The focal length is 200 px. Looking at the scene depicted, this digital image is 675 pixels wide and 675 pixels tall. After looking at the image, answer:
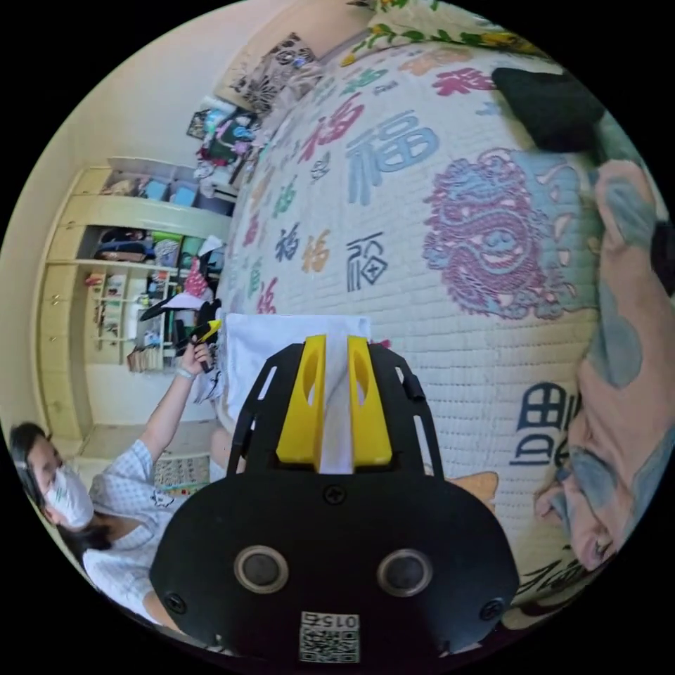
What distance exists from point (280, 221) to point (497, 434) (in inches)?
18.32

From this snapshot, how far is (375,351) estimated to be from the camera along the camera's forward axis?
102mm

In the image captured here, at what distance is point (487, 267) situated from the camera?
4.50 inches

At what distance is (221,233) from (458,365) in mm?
2687

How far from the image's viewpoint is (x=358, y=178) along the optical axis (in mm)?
208

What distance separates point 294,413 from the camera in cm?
7.2

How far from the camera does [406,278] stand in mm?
164

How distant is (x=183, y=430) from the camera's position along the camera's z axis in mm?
1984

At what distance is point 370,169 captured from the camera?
194 millimetres

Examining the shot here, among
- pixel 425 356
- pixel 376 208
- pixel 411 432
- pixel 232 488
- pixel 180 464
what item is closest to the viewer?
pixel 232 488

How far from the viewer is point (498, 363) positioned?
0.359ft

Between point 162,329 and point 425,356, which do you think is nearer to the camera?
point 425,356

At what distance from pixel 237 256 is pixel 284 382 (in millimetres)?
692

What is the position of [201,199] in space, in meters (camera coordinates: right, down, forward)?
(-1.710, -1.790, 1.781)

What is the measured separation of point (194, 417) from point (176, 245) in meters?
2.311

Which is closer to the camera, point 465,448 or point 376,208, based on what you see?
point 465,448

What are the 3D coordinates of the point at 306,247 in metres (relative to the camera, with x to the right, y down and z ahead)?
(-0.045, -0.141, 0.283)
